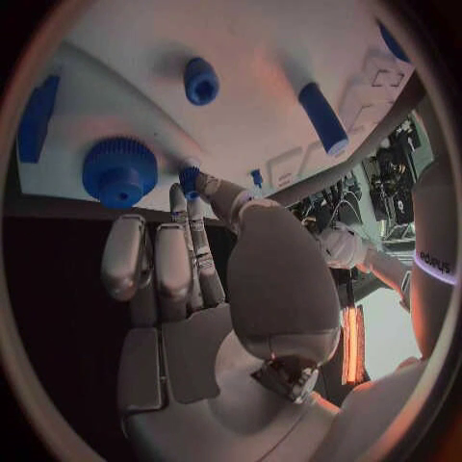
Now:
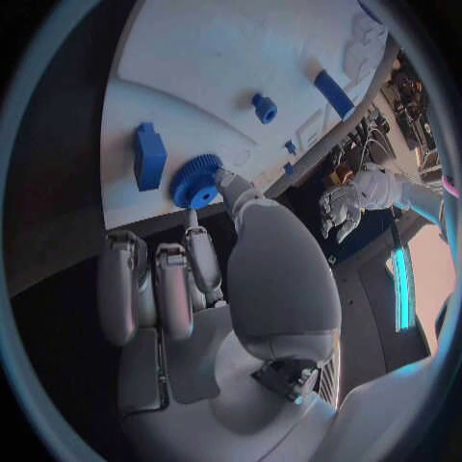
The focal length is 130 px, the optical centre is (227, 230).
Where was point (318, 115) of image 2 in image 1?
[296, 154]
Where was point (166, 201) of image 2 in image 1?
[81, 184]
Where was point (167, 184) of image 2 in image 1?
[82, 160]
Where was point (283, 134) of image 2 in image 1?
[249, 156]
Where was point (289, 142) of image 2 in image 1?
[256, 172]
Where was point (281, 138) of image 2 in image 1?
[246, 161]
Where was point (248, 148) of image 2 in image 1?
[196, 155]
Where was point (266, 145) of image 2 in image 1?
[223, 162]
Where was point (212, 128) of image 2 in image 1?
[134, 101]
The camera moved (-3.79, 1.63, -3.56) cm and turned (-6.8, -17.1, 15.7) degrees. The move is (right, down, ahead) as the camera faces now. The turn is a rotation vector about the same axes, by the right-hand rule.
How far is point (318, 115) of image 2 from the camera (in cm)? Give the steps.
In image 1: (296, 154)
Lens distortion: too large to triangulate
Estimated depth ≈ 14.5 cm
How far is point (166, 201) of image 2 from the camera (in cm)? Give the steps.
In image 1: (81, 184)
Lens distortion: too large to triangulate
Estimated depth ≈ 13.5 cm
